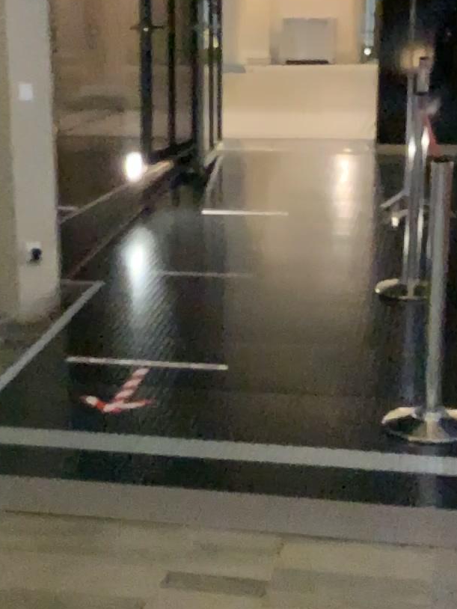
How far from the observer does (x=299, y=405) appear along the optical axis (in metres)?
4.88

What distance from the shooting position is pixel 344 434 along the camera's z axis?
15.0 feet

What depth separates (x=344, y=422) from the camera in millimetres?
4740

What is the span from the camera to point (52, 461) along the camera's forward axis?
4.25m

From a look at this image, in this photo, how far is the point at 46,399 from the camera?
4.83m

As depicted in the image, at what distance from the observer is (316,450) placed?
431 cm
